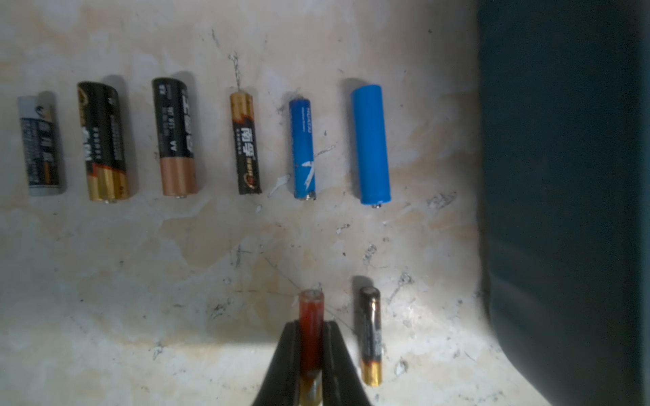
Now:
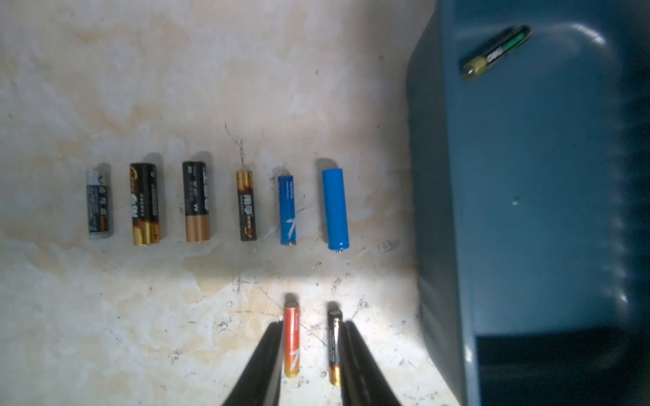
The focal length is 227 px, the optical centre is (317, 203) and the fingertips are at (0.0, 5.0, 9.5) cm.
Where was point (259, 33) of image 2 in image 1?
out of view
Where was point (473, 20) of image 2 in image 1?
out of view
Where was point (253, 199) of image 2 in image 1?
[255, 135]
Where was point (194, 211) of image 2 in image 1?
[171, 151]
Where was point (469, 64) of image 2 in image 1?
out of view
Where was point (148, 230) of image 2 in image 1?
[110, 181]
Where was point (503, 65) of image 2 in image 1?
out of view
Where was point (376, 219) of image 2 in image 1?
[424, 164]
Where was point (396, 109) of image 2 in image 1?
[456, 5]
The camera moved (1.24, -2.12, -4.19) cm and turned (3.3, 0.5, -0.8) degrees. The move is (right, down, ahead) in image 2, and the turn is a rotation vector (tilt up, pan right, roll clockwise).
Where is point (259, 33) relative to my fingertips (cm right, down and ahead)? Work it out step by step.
Same point in image 1: out of view, so can't triangulate
Estimated depth ≈ 15.5 cm
Right of the camera ≈ -4.0 cm
Down from the camera ≈ -10.9 cm
From the fingertips = (right, down, depth) - fingertips = (-4.0, -10.9, 15.5) - (0.0, 5.0, 9.5) = (-4.0, -15.9, 6.0) cm
Between the fingers? no
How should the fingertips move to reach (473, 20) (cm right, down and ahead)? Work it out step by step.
Same point in image 1: out of view, so can't triangulate
Estimated depth ≈ 14.6 cm
Right of the camera ≈ 10.1 cm
Down from the camera ≈ -11.0 cm
From the fingertips = (right, down, depth) - fingertips = (10.1, -11.0, 14.6) - (0.0, 5.0, 9.5) = (10.1, -16.0, 5.1) cm
Between the fingers? no
